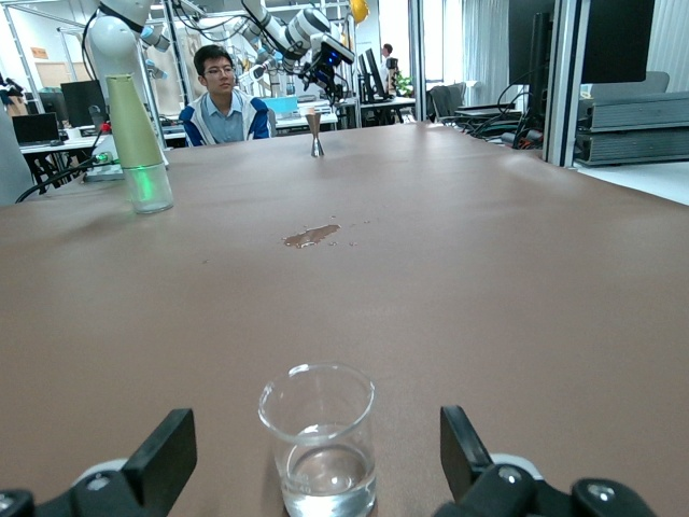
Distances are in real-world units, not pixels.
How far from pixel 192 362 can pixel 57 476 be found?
0.106 m

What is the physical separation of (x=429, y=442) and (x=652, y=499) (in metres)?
0.099

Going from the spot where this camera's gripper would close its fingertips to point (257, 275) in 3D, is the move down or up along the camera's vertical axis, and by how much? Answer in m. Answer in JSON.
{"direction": "up", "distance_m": 0.044}

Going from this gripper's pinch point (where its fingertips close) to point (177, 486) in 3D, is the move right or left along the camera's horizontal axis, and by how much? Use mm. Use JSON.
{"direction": "left", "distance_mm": 43}

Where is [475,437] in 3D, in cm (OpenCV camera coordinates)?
(3.8, 5.3, 12.3)

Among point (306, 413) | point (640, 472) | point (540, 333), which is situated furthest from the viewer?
point (540, 333)

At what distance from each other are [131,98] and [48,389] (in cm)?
55.9

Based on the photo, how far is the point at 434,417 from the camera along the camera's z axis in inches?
9.41

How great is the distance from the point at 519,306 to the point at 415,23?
1.722 meters

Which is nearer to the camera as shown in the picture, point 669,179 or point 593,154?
point 669,179

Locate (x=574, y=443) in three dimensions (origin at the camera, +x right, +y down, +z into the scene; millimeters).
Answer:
(117, 94, 212)

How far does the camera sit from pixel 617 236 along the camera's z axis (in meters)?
0.460

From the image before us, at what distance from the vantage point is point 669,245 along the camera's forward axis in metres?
0.426

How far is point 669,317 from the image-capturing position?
0.308m

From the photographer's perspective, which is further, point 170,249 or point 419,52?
point 419,52

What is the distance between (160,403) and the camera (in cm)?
27.1

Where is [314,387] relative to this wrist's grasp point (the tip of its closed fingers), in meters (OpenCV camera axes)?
(-0.009, 0.020, 0.099)

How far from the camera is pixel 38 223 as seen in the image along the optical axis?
76.7 cm

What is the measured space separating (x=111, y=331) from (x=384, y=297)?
0.245 meters

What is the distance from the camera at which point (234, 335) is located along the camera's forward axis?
13.46 inches

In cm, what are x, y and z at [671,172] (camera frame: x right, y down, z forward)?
(58.3, -15.7, 74.2)

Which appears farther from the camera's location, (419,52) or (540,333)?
(419,52)

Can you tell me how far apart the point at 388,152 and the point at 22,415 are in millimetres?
1036

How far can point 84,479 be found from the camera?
102 millimetres

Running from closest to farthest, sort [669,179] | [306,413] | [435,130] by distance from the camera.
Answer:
[306,413], [669,179], [435,130]

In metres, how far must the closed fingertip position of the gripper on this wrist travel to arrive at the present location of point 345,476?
0.050

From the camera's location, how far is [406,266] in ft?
1.443
